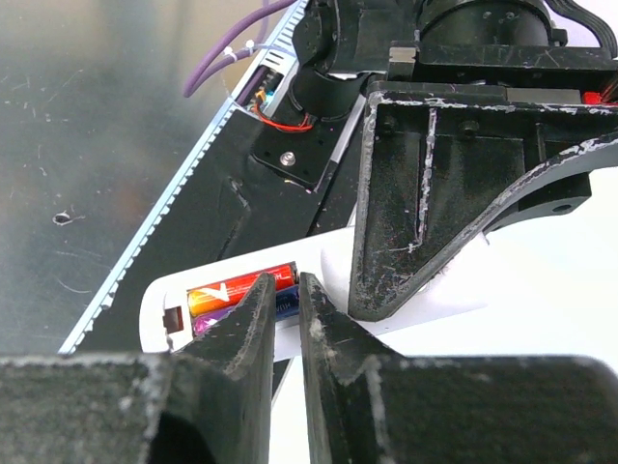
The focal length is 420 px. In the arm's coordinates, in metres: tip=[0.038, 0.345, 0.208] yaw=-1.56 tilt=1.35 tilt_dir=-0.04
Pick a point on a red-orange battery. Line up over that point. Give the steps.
Red-orange battery: pixel (217, 295)
Going straight down, the gripper lands at: (235, 364)
Offset right in the picture ~ -0.023 m
Offset up in the picture ~ -0.001 m
Picture right, in the arm's axes = (cos(yaw), sin(yaw)) = (cos(-1.56), sin(-1.56)) = (0.011, -1.000)
Picture up, in the arm's axes = (-sin(yaw), cos(yaw)) = (1.000, 0.011)
Move = offset right * picture right + offset up * picture up = -0.023 * (0.011, -1.000) + (-0.001) * (1.000, 0.011) = (-0.001, 0.023) m
Target = tip + move = (0.038, 0.345) + (-0.001, 0.023) = (0.037, 0.368) m
Distance to move = sqrt((-0.001)**2 + 0.023**2) = 0.023 m
Lined up already (within 0.02 m)? 0.023 >= 0.02, so no
